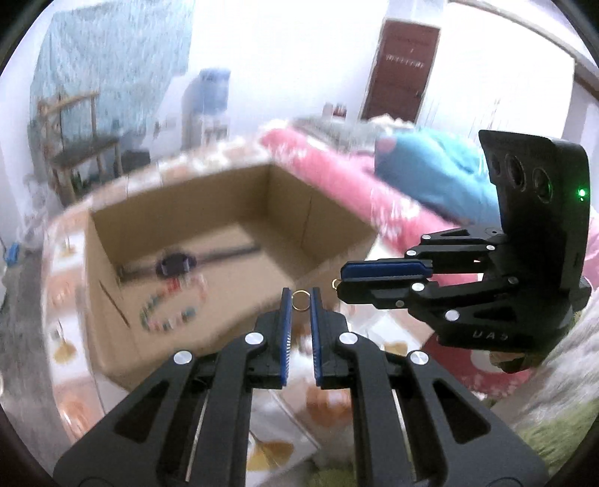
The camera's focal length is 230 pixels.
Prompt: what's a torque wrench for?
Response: It tightens a bolt or nut to a set torque so it isn't too loose or too tight.

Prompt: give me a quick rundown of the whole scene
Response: A gripper is holding a small gold ring-shaped item in front of an open cardboard box, with a second black gripper coming in from the right. The box sits on a patterned surface next to some pink and blue fabric. Behind it is a white-walled room with a chair, a water dispenser and a door.

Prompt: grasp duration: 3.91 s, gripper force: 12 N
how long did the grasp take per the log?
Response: The grasp took 3.91 s.

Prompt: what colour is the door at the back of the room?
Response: The door is dark reddish brown.

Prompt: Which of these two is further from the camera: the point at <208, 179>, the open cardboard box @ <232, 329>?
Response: The point at <208, 179>

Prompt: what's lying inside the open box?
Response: A dark watch and a beaded bracelet are lying in the box.

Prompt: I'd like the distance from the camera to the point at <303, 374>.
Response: Around 8.6 in

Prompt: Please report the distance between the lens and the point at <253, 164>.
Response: Around 13.3 in

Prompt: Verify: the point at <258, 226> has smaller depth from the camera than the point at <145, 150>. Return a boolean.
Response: True

